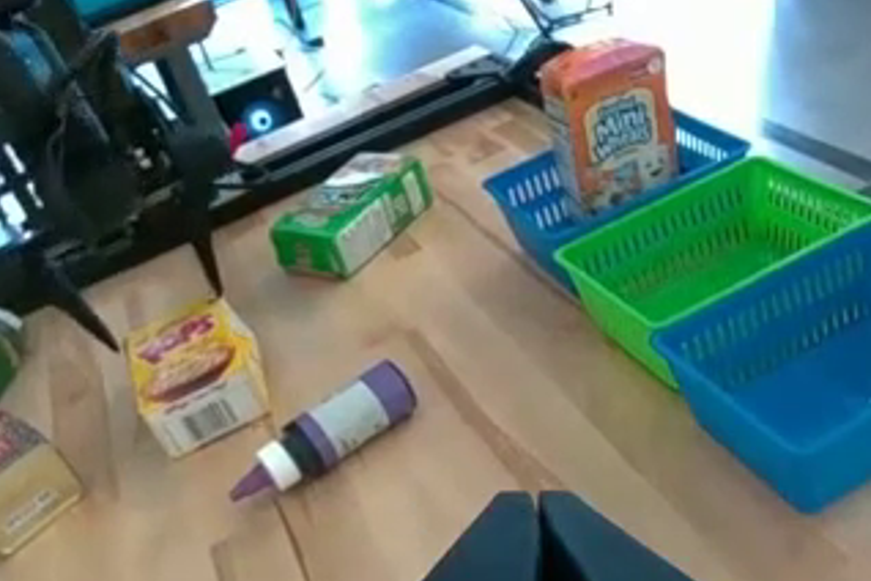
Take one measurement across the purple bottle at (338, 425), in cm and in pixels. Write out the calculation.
True size ≈ 12.0 cm
Endpoints: (231, 497), (407, 380)
Size in the image = √((407 − 231)² + (497 − 380)²) = 211 px
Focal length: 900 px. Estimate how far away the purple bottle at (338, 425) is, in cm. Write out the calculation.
Distance from the camera = focal length × true size / size in the image = 900 × 12.0 / 211 = 51.2 cm
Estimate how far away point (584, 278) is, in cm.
50.8
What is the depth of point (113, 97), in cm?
68.9
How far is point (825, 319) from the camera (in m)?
0.48
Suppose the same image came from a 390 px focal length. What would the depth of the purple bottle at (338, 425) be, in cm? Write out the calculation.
Distance from the camera = focal length × true size / size in the image = 390 × 12.0 / 211 = 22.2 cm
